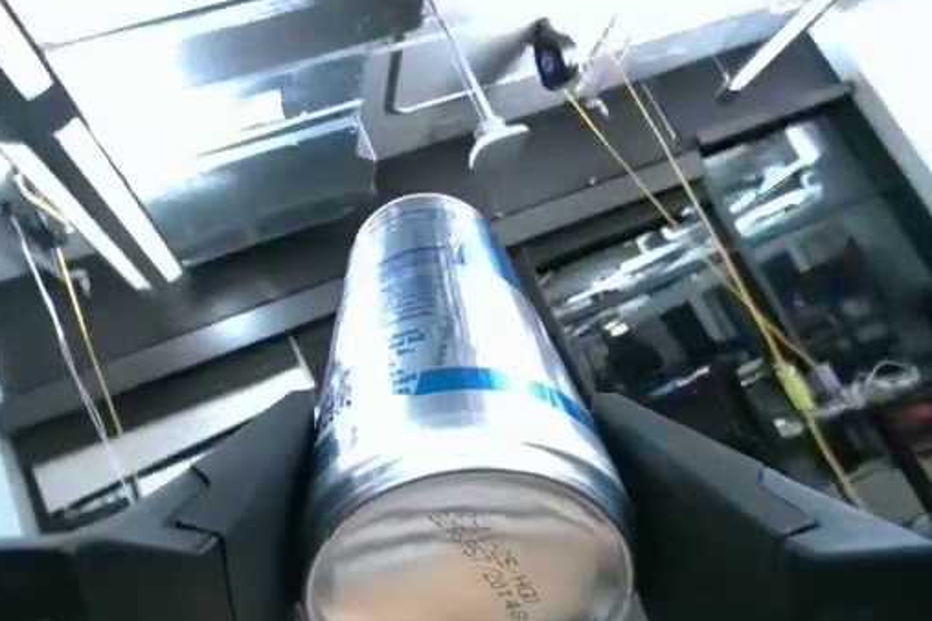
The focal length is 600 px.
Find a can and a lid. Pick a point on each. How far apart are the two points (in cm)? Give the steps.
Can: at (466, 513), depth ≈ 7.4 cm
Lid: at (478, 559), depth ≈ 7.7 cm
Offset across the image ≈ 0.7 cm
Depth offset = 7.7 - 7.4 = 0.3 cm
Straight-line distance = sqrt(offset across the image^2 + depth offset^2) = sqrt(0.7^2 + 0.3^2) = 0.8 cm
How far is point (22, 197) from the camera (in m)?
2.853
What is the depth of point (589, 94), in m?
3.987
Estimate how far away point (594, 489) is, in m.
0.074
